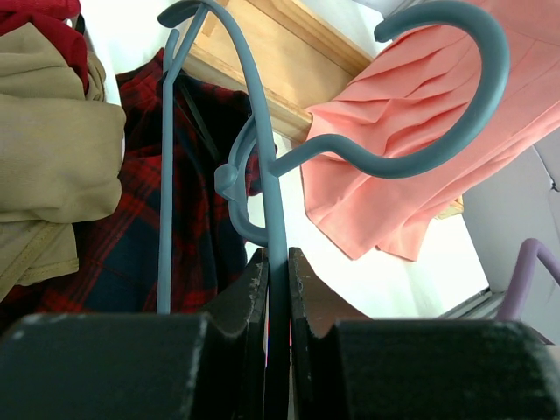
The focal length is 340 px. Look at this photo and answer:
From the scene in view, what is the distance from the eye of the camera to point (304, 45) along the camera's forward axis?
612mm

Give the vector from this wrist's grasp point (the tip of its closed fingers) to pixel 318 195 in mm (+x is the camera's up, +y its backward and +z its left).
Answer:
(38, -349, -56)

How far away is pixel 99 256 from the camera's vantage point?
24.1 centimetres

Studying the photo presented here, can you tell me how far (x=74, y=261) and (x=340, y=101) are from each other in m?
0.48

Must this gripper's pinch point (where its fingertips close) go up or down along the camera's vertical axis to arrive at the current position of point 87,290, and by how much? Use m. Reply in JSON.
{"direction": "down", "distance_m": 0.037}

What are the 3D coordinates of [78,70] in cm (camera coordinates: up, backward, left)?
(10.2, -25.2, 15.0)

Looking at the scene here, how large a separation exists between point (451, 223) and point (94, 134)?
702 mm

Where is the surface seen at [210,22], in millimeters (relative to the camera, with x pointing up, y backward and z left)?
(259, -474, 98)

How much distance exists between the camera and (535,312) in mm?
736

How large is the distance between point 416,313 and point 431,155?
1.731 ft

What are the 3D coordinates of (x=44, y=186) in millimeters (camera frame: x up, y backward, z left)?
(13, -191, 133)

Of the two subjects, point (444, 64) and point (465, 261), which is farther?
point (465, 261)

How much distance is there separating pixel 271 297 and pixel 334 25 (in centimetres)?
73.7

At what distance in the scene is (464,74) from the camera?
472 millimetres

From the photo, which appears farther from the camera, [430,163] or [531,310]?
[531,310]

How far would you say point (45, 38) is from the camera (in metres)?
0.22

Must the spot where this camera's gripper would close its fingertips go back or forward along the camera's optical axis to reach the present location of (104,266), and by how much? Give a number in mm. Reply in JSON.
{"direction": "forward", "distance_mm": 91}

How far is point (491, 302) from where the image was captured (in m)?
0.73

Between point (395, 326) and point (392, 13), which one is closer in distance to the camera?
point (395, 326)

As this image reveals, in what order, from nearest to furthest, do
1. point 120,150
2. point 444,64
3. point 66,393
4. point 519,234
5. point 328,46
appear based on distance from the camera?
point 66,393
point 120,150
point 444,64
point 328,46
point 519,234

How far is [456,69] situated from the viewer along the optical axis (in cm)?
48.8

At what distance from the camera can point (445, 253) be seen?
0.68 m

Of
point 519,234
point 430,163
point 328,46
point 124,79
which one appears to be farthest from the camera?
point 519,234

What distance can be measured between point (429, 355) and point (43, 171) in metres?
0.22

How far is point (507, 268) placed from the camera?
762 millimetres

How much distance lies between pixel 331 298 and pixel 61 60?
24.4 centimetres

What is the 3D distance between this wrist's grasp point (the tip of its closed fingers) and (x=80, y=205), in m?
0.14
